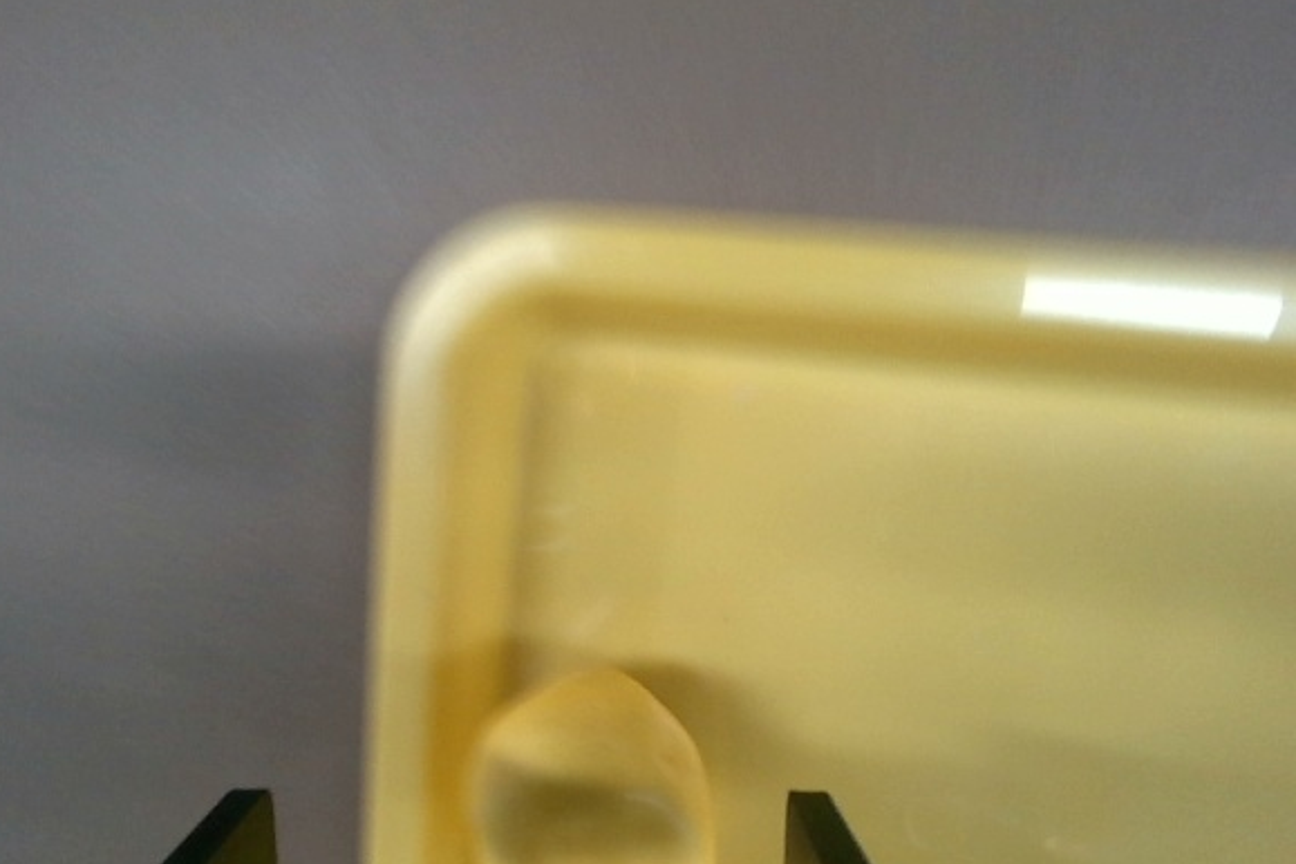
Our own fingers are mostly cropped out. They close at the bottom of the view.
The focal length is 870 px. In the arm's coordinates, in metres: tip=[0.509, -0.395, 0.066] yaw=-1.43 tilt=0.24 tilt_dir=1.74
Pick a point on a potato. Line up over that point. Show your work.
Potato: pixel (589, 849)
Going straight down, the gripper lands at: (580, 774)
Error right in the picture ≈ 0.003 m
Error up in the picture ≈ -0.018 m
Picture right, in the arm's axes = (cos(yaw), sin(yaw)) = (cos(-1.43), sin(-1.43)) = (0.140, -0.990)
Picture up, in the arm's axes = (-sin(yaw), cos(yaw)) = (0.990, 0.140)
Move = error right · picture right + error up · picture up = 0.003 · (0.140, -0.990) + (-0.018) · (0.990, 0.140) = (-0.017, -0.005) m
Target = tip + move = (0.509, -0.395) + (-0.017, -0.005) = (0.492, -0.400) m
Length of the move = √((-0.017)² + (-0.005)²) = 0.018 m
Lined up before moving (within 0.02 m)? 0.018 < 0.02, so yes
